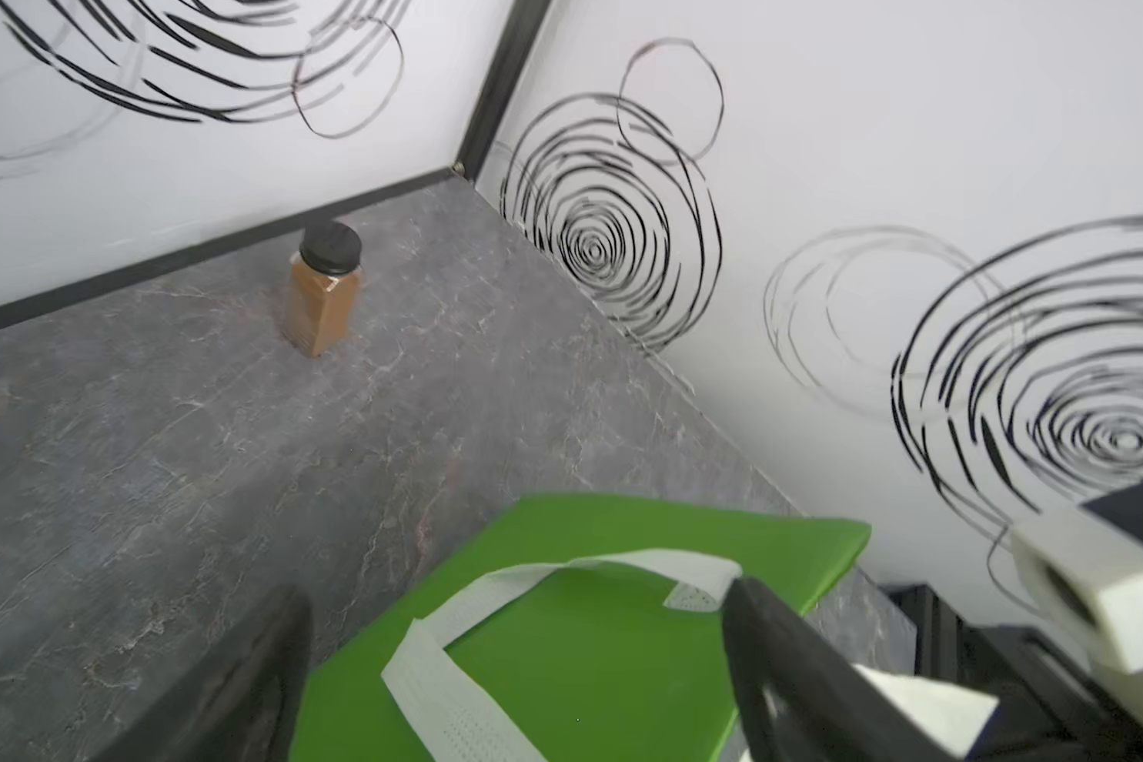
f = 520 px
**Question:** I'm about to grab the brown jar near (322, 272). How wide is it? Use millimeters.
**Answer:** 49

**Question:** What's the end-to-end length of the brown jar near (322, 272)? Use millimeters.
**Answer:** 112

